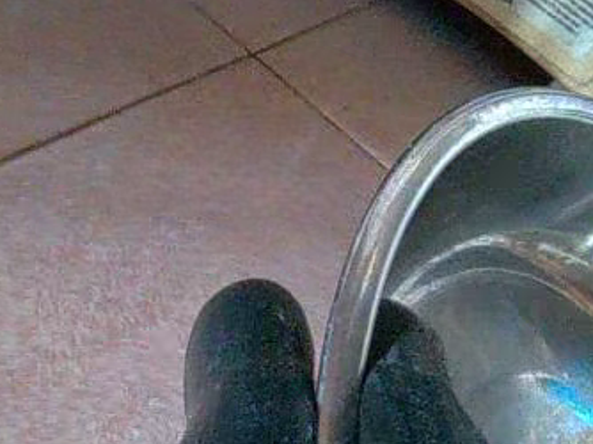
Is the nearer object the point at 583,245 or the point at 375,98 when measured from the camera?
the point at 583,245

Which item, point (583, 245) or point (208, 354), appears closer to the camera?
point (208, 354)

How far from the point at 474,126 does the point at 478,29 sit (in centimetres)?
23.7

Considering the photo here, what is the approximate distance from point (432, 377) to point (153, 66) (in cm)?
15.6

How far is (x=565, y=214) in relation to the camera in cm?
16.2

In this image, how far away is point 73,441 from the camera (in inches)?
4.80

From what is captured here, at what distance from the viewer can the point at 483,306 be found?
0.158 m

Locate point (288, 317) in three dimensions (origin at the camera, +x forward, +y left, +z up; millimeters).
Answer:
(86, 1, -12)

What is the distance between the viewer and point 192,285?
0.159 metres

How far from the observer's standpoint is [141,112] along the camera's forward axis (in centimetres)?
19.1

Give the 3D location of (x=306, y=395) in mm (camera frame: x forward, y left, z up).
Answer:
(72, -1, -18)

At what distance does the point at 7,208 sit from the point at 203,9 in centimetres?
11.8

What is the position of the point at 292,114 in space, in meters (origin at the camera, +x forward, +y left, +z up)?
(0.225, 0.002, 0.033)

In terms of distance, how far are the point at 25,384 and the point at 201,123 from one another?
3.82 inches

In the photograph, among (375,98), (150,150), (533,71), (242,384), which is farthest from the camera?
(533,71)

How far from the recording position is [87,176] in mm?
166

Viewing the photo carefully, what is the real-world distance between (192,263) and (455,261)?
0.059 metres

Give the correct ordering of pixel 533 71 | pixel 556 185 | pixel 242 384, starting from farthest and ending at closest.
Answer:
pixel 533 71
pixel 556 185
pixel 242 384

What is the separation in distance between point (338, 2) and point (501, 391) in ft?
0.613

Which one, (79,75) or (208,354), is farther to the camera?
(79,75)

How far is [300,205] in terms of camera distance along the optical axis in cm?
19.4

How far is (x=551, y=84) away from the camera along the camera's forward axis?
12.09 inches

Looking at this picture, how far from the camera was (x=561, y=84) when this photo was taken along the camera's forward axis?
299mm
